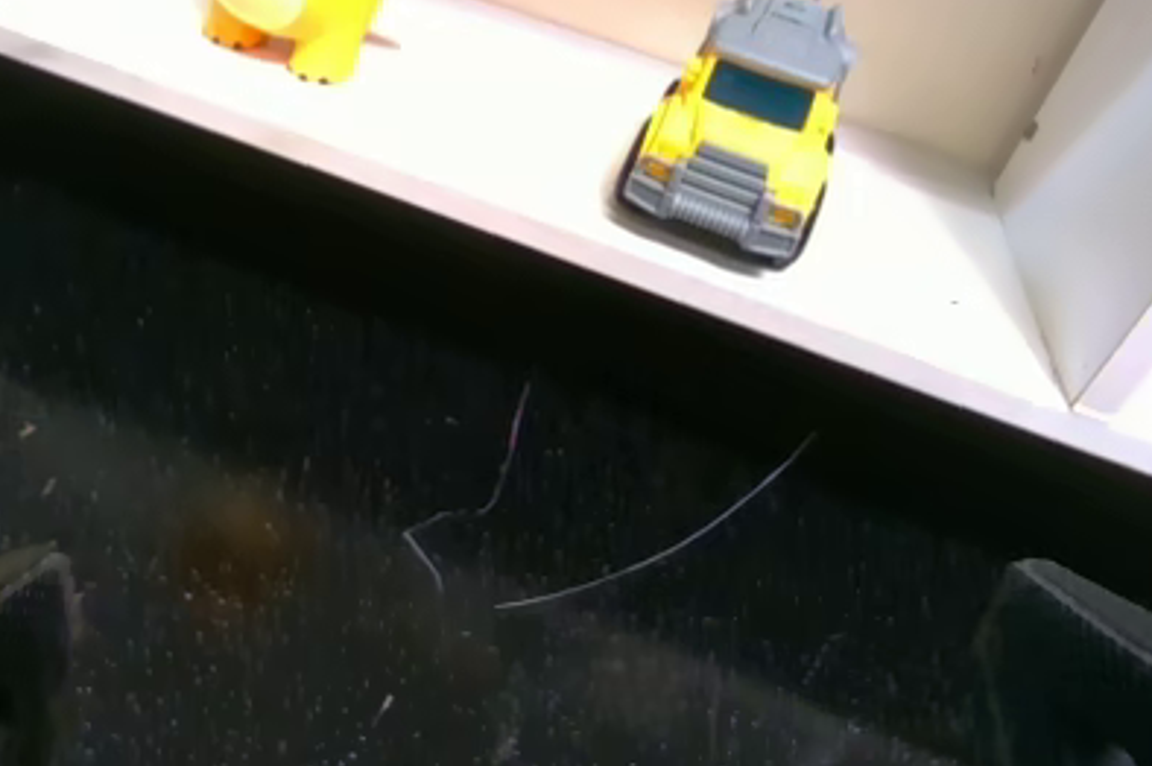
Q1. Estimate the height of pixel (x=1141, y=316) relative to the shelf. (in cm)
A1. 3.4

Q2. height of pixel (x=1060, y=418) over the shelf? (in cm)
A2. 0.0

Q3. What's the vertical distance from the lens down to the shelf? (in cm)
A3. 15.1

